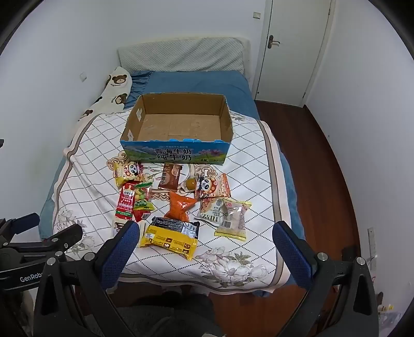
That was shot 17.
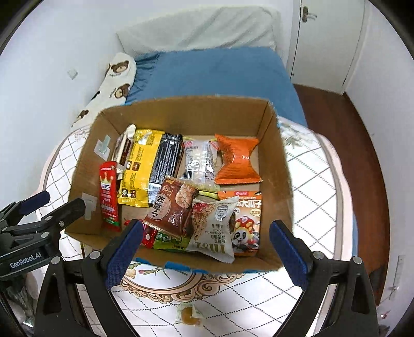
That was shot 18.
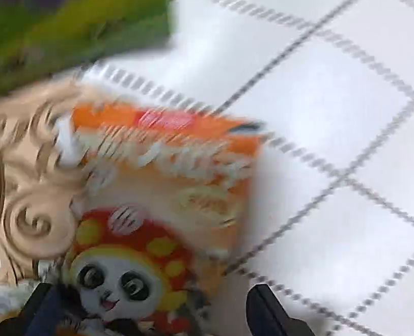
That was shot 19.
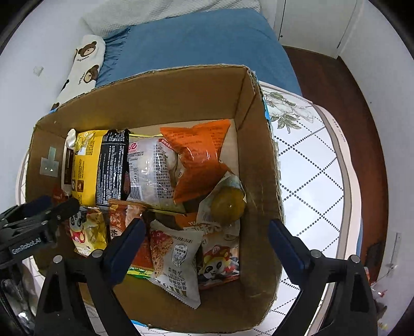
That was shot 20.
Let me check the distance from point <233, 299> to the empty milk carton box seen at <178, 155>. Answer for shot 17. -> Straight line: 1045 mm.
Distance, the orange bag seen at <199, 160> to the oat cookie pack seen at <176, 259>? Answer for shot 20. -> They're about 113 mm apart.
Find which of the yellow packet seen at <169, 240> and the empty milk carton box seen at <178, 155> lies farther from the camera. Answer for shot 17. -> The empty milk carton box is more distant.
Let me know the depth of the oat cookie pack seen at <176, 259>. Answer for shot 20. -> I'd estimate 162 mm.
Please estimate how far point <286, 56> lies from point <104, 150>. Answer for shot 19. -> Around 95 mm, point to point.
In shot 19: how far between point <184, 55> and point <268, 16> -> That's roughly 48 mm.
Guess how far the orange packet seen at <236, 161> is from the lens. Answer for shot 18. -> 276 mm from the camera.
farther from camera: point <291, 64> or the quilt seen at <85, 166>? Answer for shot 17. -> Point <291, 64> is farther.
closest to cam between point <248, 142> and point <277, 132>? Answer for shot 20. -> Point <248, 142> is closest.
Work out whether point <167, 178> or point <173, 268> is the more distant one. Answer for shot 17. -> The more distant is point <167, 178>.
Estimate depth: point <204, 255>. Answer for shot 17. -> Approximately 337 mm.
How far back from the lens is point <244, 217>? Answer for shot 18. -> Its depth is about 260 mm.
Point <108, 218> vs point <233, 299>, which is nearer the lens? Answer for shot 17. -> That's point <108, 218>.
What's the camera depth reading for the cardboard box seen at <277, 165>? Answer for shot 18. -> Depth: 238 mm.
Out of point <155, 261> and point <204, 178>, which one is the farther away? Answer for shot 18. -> That would be point <204, 178>.
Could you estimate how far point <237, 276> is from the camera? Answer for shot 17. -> I'd estimate 316 mm.
